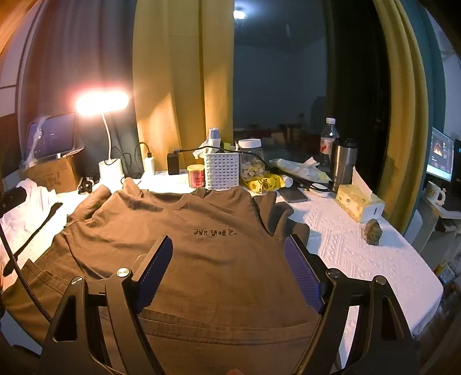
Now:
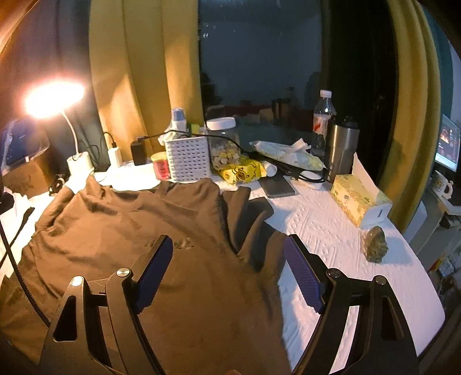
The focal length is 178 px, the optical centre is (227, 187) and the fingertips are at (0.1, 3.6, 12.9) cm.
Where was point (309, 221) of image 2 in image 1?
[321, 218]
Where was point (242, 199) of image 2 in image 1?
[271, 200]
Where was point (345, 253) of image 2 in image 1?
[350, 238]
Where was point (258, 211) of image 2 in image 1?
[283, 210]
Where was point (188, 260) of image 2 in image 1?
[232, 244]
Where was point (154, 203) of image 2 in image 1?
[198, 203]
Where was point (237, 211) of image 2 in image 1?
[268, 209]
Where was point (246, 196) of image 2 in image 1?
[274, 198]
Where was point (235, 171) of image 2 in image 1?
[261, 181]
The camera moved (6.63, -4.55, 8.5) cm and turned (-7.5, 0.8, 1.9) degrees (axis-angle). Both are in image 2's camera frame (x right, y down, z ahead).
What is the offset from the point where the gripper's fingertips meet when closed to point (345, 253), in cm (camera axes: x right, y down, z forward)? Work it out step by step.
Match in image 1: (350, 238)
Lens distortion: large, but it mostly cancels out here
Without the rotation = (350, 238) rotated by (7.5, -0.8, -1.9) degrees = (344, 209)
Parallax in y = 209 - 253 = -44 px
Pixels from centre = 209 - 187 = 22 px
Depth = (focal length · move down - pixels from centre · move ahead) / parallax = (178 · (-4.55) - 22 · 8.5) / (-44) = (-809.9 - 187) / (-44) = -996.9 / (-44) = 22.7 cm
Right of the camera ≈ 19.0 cm
Down from the camera ≈ 10.6 cm
From the fingertips = (right, down, depth) - fingertips = (19.0, 10.6, 22.7) - (0.1, 3.6, 12.9) = (18.9, 7.0, 9.8) cm
Between the fingers? no
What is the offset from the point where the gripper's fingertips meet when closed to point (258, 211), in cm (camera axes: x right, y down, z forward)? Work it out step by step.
Match in image 1: (283, 210)
Lens distortion: small
Without the rotation = (283, 210) rotated by (7.5, -0.8, -1.9) degrees = (280, 185)
Parallax in y = 185 - 211 = -26 px
Pixels from centre = 185 - 187 = -2 px
Depth = (focal length · move down - pixels from centre · move ahead) / parallax = (178 · (-4.55) - (-2) · 8.5) / (-26) = (-809.9 - (-17)) / (-26) = -792.9 / (-26) = 30.5 cm
Right of the camera = (x - centre x) · depth / focal length = (258 - 227) · 30.5 / 178 = 5.3 cm
Down from the camera = (y - centre y) · depth / focal length = (211 - 187) · 30.5 / 178 = 4.1 cm
From the fingertips = (right, down, depth) - fingertips = (5.3, 4.1, 30.5) - (0.1, 3.6, 12.9) = (5.2, 0.5, 17.6) cm
Between the fingers? no
